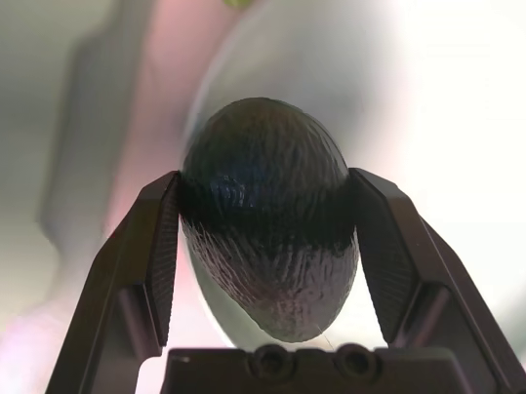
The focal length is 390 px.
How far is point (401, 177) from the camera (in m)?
0.17
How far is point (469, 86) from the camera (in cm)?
17.7
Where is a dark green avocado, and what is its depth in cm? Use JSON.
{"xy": [264, 191], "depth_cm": 10.3}
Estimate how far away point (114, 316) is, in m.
0.07
